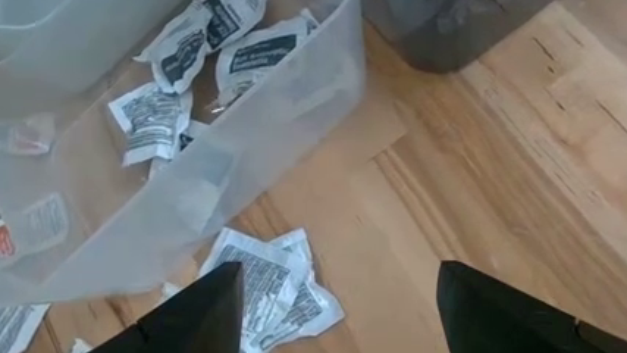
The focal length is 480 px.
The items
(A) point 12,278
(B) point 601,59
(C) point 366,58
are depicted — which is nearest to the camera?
(A) point 12,278

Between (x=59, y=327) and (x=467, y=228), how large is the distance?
22.1 centimetres

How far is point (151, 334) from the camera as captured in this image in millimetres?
69

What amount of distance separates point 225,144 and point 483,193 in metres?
0.12

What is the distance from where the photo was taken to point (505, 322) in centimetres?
7.7

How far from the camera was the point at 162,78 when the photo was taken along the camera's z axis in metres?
0.27

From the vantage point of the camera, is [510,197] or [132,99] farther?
[132,99]

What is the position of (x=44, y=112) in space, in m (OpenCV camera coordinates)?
(-0.162, -0.039, 0.284)

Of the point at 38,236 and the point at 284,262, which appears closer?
the point at 284,262

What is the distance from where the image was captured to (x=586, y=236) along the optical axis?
0.20 meters

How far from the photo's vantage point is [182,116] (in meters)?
0.26

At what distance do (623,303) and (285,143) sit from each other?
154 mm

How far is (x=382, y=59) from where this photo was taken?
249 mm

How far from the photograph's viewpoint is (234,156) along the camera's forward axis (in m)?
0.19

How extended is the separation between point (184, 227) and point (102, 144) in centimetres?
10.6

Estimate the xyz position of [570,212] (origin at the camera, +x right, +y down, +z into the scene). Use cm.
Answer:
(10.9, 1.5, 20.4)

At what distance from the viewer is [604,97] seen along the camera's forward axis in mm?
214

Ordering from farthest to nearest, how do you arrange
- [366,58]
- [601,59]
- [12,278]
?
[366,58] > [601,59] > [12,278]

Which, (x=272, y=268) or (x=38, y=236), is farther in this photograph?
(x=38, y=236)

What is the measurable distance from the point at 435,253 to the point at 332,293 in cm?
5.0

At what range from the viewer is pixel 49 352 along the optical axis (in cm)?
25.1

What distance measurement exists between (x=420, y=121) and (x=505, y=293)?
15.6cm

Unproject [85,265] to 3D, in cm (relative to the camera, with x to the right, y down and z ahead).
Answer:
(-8.8, 3.4, 18.1)
